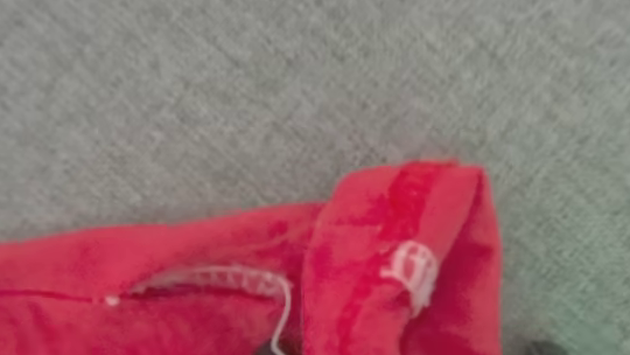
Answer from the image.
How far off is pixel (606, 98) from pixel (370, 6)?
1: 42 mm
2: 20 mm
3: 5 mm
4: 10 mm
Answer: 1
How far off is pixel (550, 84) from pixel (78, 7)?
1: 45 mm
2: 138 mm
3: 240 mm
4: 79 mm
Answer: 4
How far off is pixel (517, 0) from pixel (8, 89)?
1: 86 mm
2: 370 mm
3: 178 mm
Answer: 1
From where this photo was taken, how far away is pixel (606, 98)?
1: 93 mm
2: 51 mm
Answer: 1
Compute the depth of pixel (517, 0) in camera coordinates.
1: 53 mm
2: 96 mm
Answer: 2
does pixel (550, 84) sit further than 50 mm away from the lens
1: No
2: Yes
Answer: 2
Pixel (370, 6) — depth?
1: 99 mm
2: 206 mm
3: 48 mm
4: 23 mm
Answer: 1
